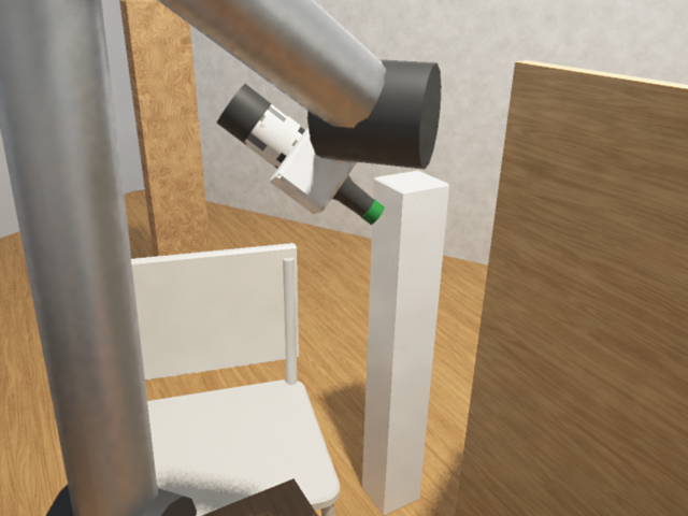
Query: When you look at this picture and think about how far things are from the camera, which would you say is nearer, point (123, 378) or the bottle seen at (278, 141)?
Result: Point (123, 378)
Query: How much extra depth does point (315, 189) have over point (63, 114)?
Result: ~10.3 in
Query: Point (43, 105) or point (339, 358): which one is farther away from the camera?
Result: Point (339, 358)
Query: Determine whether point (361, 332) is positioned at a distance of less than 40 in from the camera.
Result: Nope
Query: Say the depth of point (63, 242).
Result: ~13.9 in
